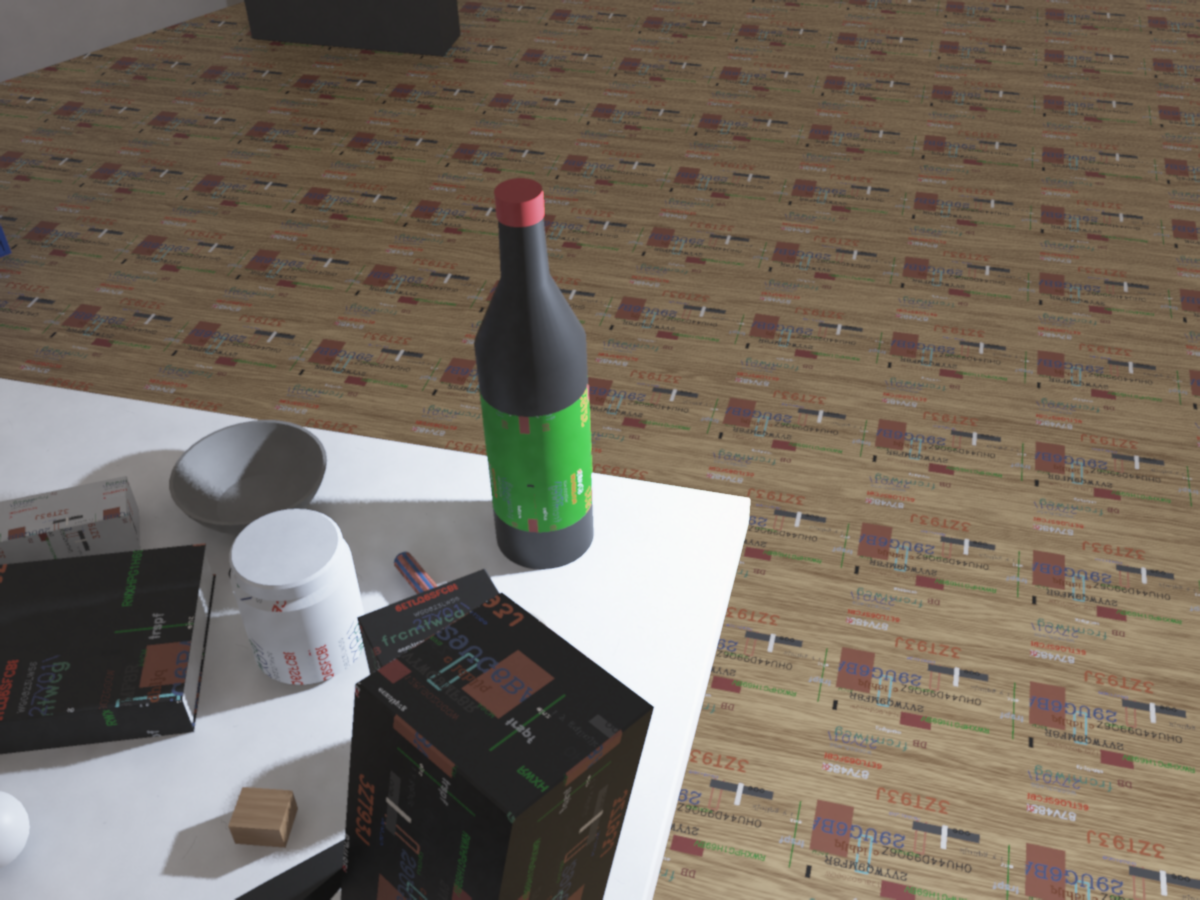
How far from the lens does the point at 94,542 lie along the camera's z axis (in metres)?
0.978

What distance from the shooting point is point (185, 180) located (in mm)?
2786

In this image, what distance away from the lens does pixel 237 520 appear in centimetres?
101.1

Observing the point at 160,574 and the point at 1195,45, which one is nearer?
the point at 160,574

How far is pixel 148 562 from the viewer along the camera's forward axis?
3.076 ft

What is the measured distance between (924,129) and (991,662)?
1.513 m

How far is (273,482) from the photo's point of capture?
3.421 ft

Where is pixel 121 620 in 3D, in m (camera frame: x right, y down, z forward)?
(-0.333, 0.118, 0.896)

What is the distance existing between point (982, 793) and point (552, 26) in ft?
7.820

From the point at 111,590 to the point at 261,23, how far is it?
8.836 ft

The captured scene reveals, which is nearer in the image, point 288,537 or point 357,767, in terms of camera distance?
point 357,767

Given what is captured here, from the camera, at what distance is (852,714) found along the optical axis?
1.687 metres

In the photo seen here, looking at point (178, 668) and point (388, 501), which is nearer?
point (178, 668)

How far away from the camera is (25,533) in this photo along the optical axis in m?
0.957

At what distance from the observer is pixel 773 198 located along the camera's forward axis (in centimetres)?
266.3

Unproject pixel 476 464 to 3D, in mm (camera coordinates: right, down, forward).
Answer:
(-101, 12, 1058)

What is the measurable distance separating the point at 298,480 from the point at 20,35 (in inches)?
103.63
